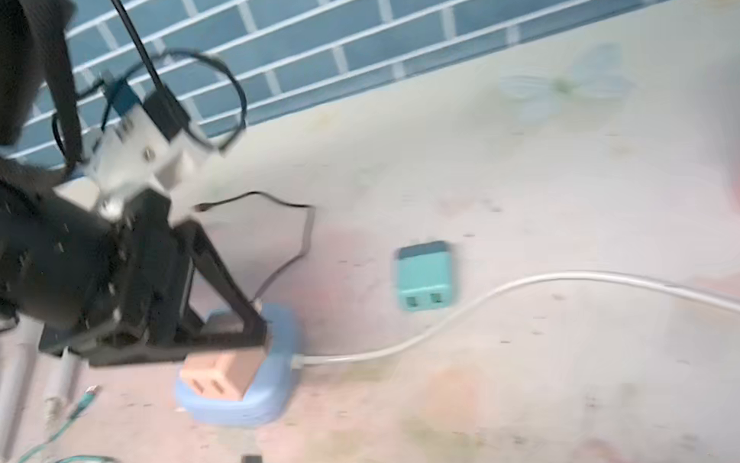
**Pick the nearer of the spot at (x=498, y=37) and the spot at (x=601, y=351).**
the spot at (x=601, y=351)

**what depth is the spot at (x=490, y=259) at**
447 millimeters

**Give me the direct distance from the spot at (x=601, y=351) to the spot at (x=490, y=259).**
104 millimeters

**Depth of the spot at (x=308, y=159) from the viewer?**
609 millimeters

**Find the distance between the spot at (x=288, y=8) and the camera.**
647 millimeters

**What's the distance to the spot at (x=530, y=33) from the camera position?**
653 millimeters

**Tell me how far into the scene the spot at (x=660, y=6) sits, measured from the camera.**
611 millimeters

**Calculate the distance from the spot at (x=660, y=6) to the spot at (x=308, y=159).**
351 millimeters

